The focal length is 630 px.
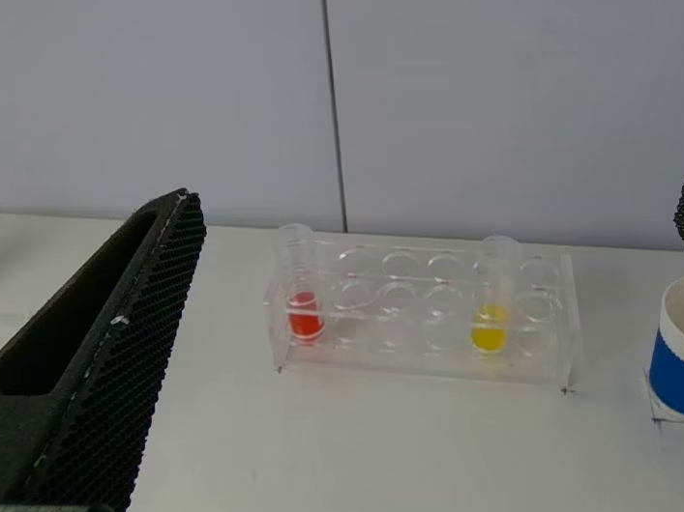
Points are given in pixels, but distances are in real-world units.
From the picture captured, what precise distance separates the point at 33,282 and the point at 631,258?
579 millimetres

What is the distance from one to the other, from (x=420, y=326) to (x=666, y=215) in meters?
0.271

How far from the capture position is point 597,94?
517mm

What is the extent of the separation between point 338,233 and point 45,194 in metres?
0.320

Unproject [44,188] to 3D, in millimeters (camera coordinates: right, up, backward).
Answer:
(-316, 73, -695)

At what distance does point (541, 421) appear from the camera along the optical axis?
0.467m

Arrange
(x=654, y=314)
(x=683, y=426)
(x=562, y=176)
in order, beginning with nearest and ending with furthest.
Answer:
(x=683, y=426), (x=654, y=314), (x=562, y=176)

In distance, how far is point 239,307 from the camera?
584 millimetres

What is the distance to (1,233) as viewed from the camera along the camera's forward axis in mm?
699

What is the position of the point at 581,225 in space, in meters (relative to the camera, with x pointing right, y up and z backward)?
(0.239, 0.030, -0.609)

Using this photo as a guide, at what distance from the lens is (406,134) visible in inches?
22.66

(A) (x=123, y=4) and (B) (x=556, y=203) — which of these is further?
(B) (x=556, y=203)

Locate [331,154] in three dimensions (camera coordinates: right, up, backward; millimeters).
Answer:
(-9, 98, -604)

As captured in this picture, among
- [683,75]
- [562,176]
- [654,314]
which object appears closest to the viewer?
[683,75]

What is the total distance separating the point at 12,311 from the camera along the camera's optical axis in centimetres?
60.6

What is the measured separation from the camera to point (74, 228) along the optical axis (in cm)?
69.4

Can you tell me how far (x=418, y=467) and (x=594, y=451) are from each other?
0.127m

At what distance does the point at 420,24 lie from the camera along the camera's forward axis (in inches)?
19.87

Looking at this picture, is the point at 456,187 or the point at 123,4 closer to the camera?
the point at 123,4

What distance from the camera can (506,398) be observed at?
19.08 inches

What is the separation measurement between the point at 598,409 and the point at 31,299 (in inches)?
20.15

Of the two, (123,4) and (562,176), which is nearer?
(123,4)

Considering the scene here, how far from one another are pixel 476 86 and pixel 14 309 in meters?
0.467
